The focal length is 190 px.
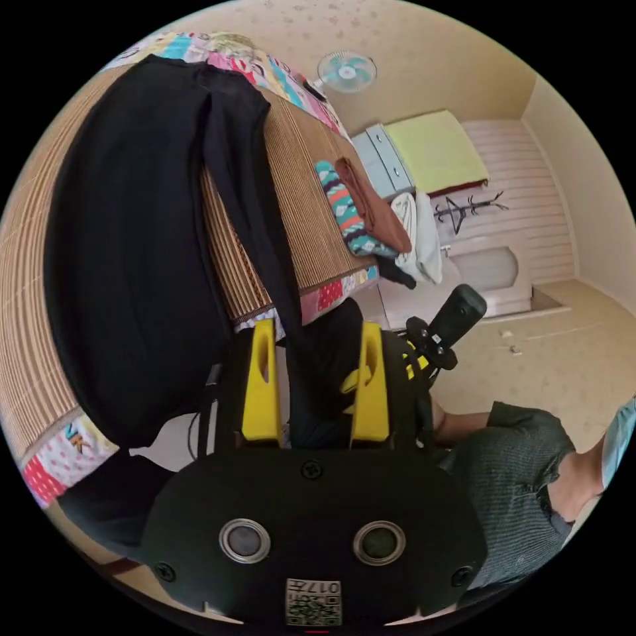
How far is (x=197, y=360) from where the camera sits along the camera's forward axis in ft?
0.722

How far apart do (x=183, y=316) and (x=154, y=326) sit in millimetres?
42

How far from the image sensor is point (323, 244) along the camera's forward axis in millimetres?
521

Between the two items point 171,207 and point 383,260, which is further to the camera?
point 383,260

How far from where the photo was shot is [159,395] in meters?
0.183

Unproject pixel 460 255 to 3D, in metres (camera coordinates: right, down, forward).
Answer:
(1.937, -0.958, 2.053)

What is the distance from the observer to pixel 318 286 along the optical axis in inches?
18.16

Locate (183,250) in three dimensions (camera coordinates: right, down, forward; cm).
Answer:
(-18.3, -9.9, 19.8)

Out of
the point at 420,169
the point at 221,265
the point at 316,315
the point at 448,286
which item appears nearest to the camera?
the point at 221,265

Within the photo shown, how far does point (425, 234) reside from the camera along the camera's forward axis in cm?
70.6

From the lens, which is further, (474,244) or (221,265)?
(474,244)

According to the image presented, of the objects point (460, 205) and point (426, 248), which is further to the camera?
point (460, 205)

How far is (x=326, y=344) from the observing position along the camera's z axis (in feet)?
1.892

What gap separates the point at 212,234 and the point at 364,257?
0.622m

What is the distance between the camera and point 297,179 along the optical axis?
1.526 feet

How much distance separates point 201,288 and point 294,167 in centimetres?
50.8

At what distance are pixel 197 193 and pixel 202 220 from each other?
48mm

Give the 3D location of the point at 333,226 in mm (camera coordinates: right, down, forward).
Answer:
(44, -339, 592)

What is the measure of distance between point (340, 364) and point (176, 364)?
1.454 feet

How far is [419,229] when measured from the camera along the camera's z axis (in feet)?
2.332

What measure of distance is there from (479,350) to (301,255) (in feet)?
5.072

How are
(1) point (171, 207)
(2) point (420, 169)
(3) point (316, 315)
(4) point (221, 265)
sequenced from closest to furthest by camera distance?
(1) point (171, 207) < (4) point (221, 265) < (3) point (316, 315) < (2) point (420, 169)

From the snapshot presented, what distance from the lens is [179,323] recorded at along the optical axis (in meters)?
0.200
